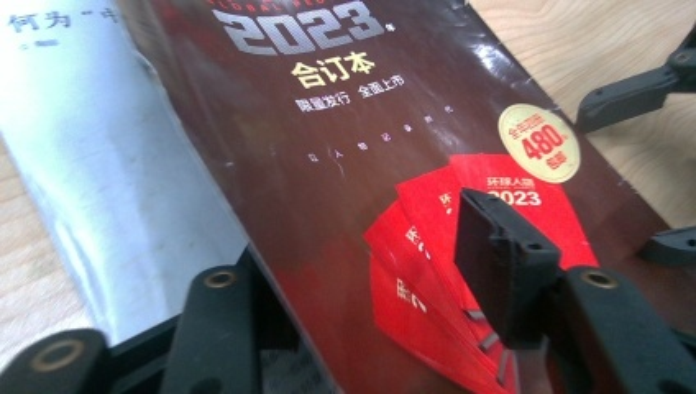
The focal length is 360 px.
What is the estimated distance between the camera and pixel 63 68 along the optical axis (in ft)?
0.40

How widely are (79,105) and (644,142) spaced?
27.7cm

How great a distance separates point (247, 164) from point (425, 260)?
0.06 metres

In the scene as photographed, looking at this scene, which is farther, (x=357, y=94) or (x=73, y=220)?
(x=357, y=94)

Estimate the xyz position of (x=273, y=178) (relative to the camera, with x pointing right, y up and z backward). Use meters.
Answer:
(-0.022, 0.006, -0.106)

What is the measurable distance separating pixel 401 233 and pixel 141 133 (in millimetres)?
94

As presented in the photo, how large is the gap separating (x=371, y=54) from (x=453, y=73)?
0.139 feet

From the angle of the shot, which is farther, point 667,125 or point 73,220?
point 667,125

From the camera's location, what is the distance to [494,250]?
0.08 metres

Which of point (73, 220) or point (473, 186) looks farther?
point (473, 186)

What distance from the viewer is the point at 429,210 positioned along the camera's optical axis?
12.3cm

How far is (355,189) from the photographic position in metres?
0.12

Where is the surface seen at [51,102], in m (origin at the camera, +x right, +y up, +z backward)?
(-0.098, 0.031, -0.117)

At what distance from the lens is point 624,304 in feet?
0.19

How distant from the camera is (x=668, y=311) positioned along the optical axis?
132 mm

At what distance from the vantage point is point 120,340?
0.313 feet

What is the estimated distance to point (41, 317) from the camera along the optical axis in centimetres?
9.3
